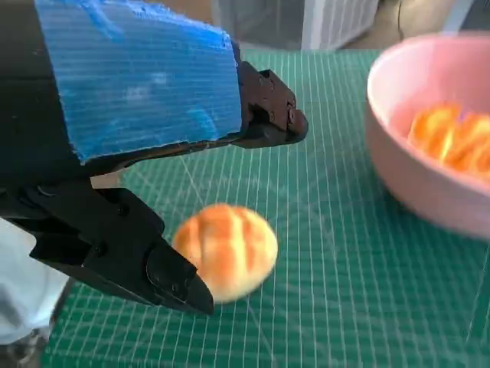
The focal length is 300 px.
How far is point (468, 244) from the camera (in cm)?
24.3
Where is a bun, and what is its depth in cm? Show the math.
Pixel: (227, 250)
Endpoints: (201, 209), (258, 286)
Size in the image = sqrt((258 - 201)**2 + (286 - 209)**2) = 96 px
Physical size ~ 7.1 cm
Depth = focal length * physical size / size in the image = 300 * 7.1 / 96 = 22.2 cm
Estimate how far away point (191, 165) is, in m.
0.317
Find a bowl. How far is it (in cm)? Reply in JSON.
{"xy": [413, 177], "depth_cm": 19.6}
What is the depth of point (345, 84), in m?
0.392
